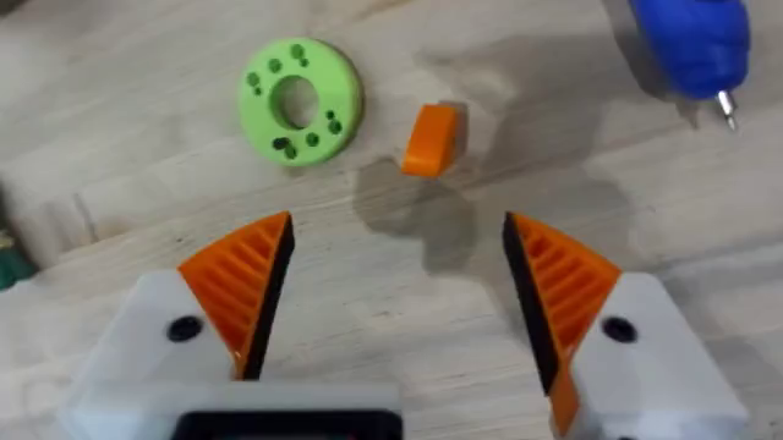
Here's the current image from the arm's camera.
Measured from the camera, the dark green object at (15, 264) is 40 cm away.
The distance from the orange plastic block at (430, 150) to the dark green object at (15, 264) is 40 cm.
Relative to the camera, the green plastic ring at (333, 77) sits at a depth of 30 cm.
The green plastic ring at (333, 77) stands 3 cm high.
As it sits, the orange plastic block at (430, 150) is 9 cm tall.
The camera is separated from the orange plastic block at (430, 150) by 24 cm.
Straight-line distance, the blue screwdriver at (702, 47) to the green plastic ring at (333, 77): 22 cm.
